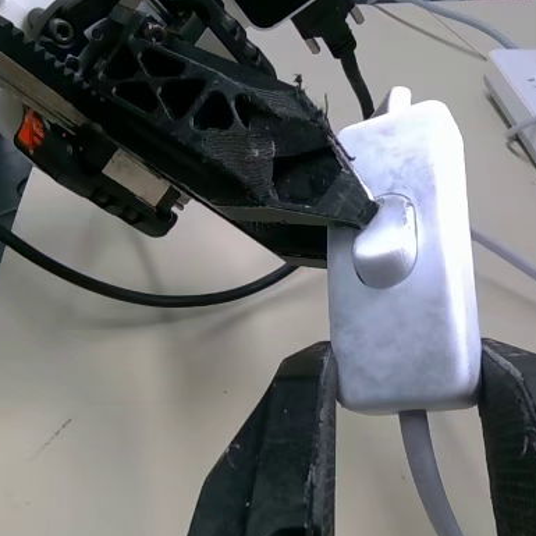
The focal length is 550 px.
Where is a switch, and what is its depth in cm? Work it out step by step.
Pixel: (403, 295)
Edges: (327, 257), (470, 244)
Apparent size = √((470 - 327)² + (257 - 244)²) = 144 px
Real size ≈ 2.5 cm
Depth = focal length × real size / apparent size = 550 × 2.5 / 144 = 9.5 cm
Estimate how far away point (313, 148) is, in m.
0.101
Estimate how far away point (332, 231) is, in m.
0.103
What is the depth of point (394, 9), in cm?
59.7
